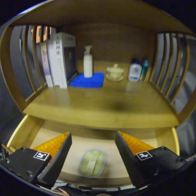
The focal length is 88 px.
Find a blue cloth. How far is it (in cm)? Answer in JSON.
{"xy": [87, 80], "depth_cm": 34.9}
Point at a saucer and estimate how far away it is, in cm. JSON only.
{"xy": [114, 80], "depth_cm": 38.6}
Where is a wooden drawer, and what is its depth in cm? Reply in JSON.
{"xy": [26, 133], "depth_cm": 20.7}
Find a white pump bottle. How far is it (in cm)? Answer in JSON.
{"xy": [88, 62], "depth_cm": 39.0}
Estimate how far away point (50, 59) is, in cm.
27.5
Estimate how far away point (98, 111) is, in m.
0.229
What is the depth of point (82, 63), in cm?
44.2
